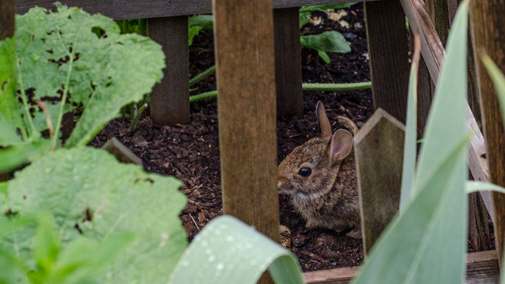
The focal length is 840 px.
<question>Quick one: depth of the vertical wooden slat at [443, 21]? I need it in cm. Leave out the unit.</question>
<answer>78.7</answer>
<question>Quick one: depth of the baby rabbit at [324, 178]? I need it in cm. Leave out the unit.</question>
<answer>89.4</answer>
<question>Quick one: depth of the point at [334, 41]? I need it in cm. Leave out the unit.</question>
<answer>98.9</answer>
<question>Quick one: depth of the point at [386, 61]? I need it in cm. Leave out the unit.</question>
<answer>87.4</answer>
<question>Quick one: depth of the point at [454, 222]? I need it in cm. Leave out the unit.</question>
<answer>47.4</answer>
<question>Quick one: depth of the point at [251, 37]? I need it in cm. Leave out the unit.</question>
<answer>54.2</answer>
